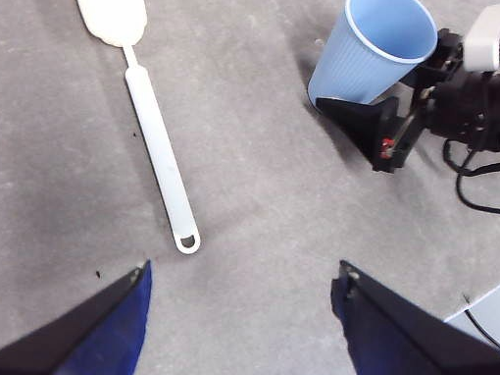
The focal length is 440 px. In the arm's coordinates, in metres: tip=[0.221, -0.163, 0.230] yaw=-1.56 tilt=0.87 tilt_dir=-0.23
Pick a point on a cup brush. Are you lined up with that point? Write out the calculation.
Cup brush: at (154, 136)
Spot straight below the gripper: (165, 369)
Error right in the image ≈ -0.024 m
Error up in the image ≈ 0.174 m
Image right, in the arm's axes = (cos(yaw), sin(yaw)) = (cos(-1.56), sin(-1.56)) = (0.011, -1.000)
Image up, in the arm's axes = (-sin(yaw), cos(yaw)) = (1.000, 0.011)
Move = error right × image right + error up × image up = -0.024 × (0.011, -1.000) + 0.174 × (1.000, 0.011) = (0.174, 0.026) m
New position = tip + move = (0.221, -0.163) + (0.174, 0.026) = (0.395, -0.137) m
Length of the move = √(0.174² + 0.026²) = 0.176 m
Lined up (within 0.02 m)? 0.176 ≥ 0.02, so no
